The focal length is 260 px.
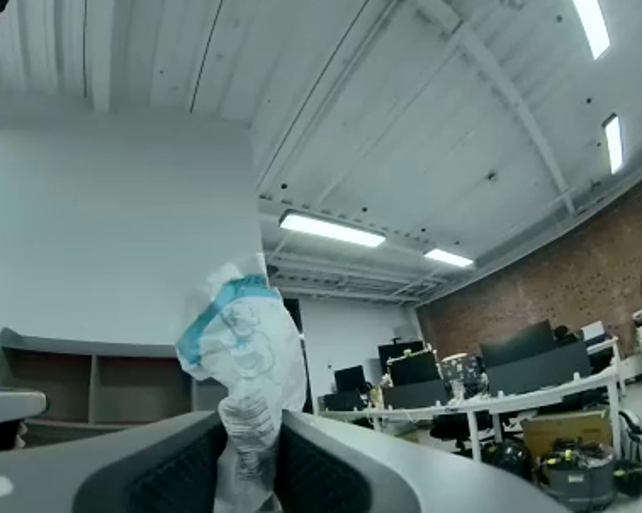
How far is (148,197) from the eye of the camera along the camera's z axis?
3.343 feet

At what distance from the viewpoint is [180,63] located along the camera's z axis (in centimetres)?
125.1

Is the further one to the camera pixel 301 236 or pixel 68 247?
pixel 301 236

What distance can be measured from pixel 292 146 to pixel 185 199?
1.193 m

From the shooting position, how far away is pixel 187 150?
1315 mm

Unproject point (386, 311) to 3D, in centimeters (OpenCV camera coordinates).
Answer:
(135.5, 109.7, 525.6)

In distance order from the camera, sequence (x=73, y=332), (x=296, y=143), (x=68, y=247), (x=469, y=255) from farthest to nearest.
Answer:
1. (x=469, y=255)
2. (x=296, y=143)
3. (x=68, y=247)
4. (x=73, y=332)

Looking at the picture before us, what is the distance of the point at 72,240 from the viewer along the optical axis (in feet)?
2.354

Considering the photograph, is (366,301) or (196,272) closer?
(196,272)

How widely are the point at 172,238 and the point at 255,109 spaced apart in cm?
121.0

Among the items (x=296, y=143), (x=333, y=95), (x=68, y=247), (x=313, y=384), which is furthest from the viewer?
(x=313, y=384)

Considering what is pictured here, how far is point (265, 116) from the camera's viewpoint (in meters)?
1.762

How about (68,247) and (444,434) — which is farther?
(444,434)

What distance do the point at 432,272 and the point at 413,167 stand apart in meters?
2.682

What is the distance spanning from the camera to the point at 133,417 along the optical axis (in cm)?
58.3

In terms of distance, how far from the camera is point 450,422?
2.338 meters

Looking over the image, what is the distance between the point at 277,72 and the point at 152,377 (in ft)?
6.057

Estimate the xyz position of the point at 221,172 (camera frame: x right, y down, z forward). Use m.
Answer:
(-0.544, -0.493, 1.370)

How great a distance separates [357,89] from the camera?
1760mm

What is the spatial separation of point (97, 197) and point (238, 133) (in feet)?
3.518

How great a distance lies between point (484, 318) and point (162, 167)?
5295 mm

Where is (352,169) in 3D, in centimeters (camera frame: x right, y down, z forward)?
(30.7, -81.4, 243.2)

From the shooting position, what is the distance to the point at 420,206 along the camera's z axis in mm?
3162
